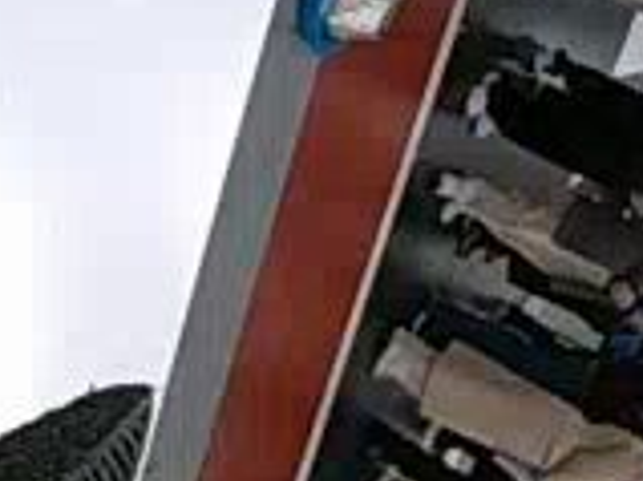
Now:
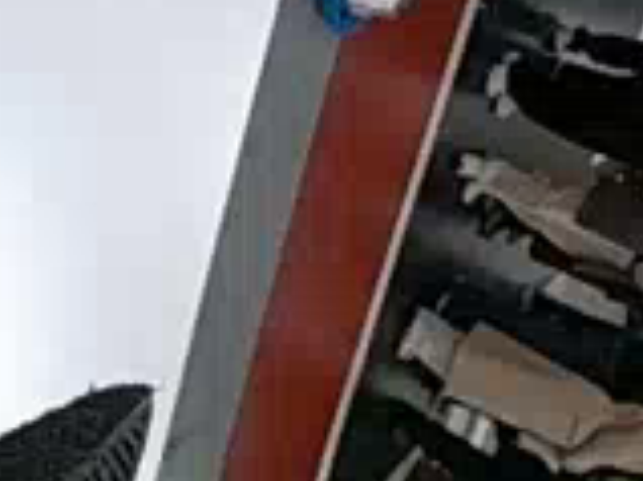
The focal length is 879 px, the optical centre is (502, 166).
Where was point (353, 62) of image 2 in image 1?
[334, 81]
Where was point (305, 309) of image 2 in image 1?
[281, 327]
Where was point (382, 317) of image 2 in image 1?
[358, 335]
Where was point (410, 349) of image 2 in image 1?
[386, 368]
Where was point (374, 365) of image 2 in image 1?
[350, 383]
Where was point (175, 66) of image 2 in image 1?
[160, 106]
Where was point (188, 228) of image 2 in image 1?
[168, 260]
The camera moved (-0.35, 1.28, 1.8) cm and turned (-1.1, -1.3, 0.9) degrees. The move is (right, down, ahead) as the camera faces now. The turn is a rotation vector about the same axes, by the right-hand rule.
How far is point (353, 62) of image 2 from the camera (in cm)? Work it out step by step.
In image 1: (334, 81)
Lens distortion: small
Without the rotation = (334, 81) rotated by (1.1, 1.3, -0.9) degrees = (353, 67)
Parallax in y = 67 - 62 = 5 px, too small to triangulate
Depth by eye ≈ 255.5 cm
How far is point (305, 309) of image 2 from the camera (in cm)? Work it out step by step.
In image 1: (281, 327)
Lens distortion: small
Without the rotation = (281, 327) rotated by (1.1, 1.3, -0.9) degrees = (305, 312)
Parallax in y = 312 - 309 = 3 px, too small to triangulate
Depth by eye ≈ 292.1 cm
